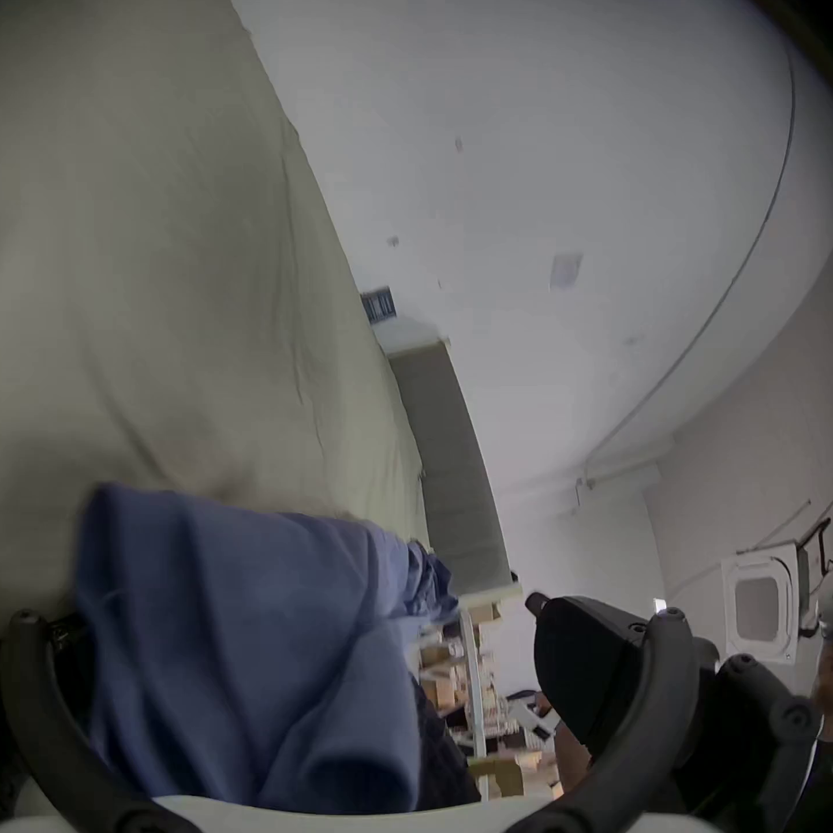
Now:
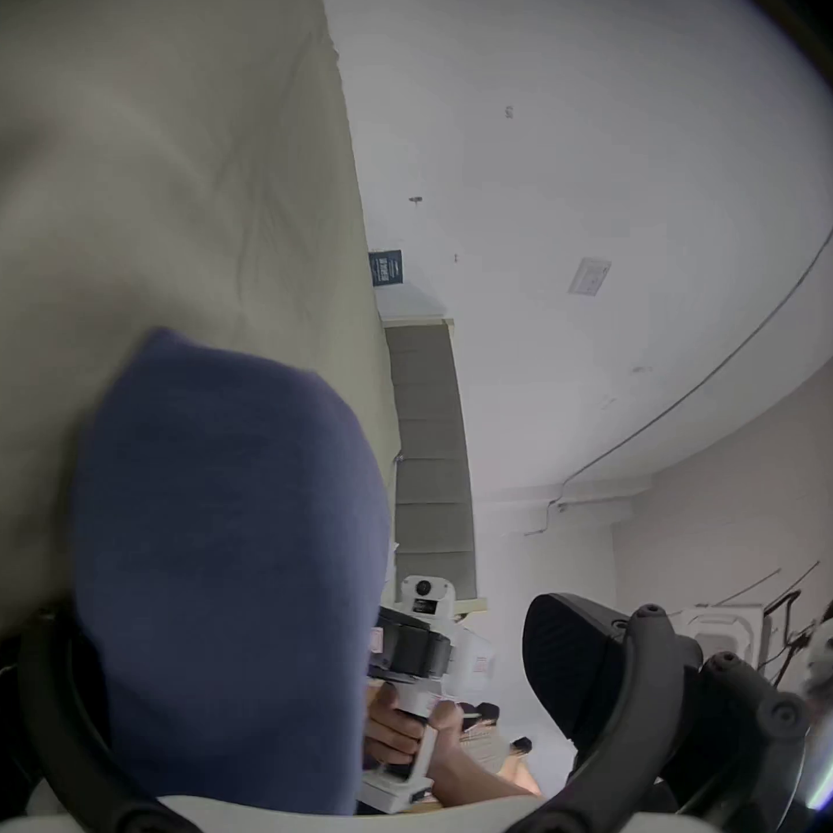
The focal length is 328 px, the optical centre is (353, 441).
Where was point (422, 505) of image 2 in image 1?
[449, 513]
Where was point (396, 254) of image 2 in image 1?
[386, 291]
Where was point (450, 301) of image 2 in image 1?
[443, 322]
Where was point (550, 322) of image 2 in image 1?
[537, 319]
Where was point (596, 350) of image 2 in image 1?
[587, 334]
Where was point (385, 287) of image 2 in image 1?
[381, 323]
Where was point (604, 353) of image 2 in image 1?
[594, 334]
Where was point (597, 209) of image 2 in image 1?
[558, 209]
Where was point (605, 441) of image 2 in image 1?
[616, 413]
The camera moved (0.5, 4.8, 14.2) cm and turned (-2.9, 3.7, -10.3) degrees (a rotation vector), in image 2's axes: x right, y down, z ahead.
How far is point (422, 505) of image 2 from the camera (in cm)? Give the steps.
Match in image 1: (449, 513)
Lens distortion: small
With the camera's turn undone = (449, 513) rotated by (2.9, -3.7, 10.3) degrees = (413, 509)
Parallax in x = 413 - 422 = -9 px, too small to triangulate
Depth ~ 107.8 cm
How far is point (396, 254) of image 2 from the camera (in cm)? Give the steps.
Match in image 1: (386, 291)
Lens distortion: too large to triangulate
Depth ~ 111.9 cm
